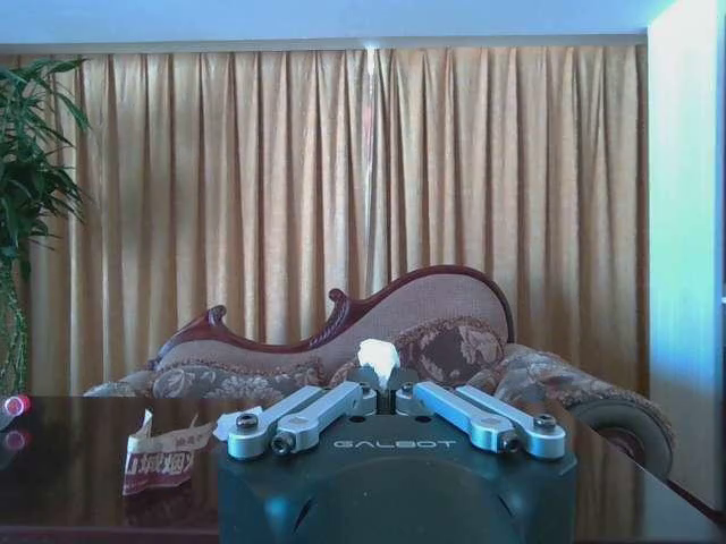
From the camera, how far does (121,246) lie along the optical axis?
265.1 centimetres

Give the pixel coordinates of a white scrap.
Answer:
(377,358)

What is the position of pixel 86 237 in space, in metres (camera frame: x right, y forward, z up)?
(-1.633, 2.650, 0.229)

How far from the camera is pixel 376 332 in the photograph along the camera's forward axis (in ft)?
6.582

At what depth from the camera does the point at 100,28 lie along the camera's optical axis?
7.315ft

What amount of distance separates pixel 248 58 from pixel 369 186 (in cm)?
105.0

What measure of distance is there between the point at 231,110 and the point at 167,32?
51.2 centimetres

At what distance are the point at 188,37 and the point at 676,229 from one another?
101.57 inches

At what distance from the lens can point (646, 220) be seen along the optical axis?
2495 millimetres

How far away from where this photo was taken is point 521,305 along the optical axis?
8.578 feet

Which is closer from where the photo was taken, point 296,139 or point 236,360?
point 236,360

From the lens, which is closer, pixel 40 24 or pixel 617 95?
pixel 40 24

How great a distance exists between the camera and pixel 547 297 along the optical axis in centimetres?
261.2

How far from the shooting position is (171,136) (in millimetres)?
2636

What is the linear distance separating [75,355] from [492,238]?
8.475ft

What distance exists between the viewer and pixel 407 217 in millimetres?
2632

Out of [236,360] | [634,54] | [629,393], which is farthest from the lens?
[634,54]

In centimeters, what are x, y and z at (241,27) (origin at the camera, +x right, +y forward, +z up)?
(-59.3, 222.7, 125.4)
